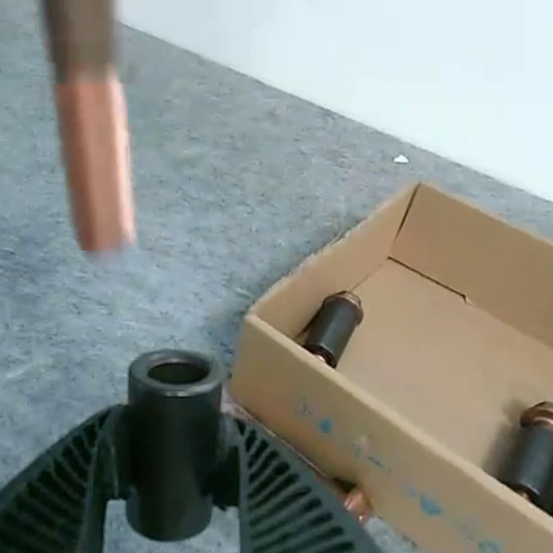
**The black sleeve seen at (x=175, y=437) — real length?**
about 3.8 cm

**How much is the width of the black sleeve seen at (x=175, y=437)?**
about 1.9 cm

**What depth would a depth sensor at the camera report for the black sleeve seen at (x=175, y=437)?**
about 10.8 cm

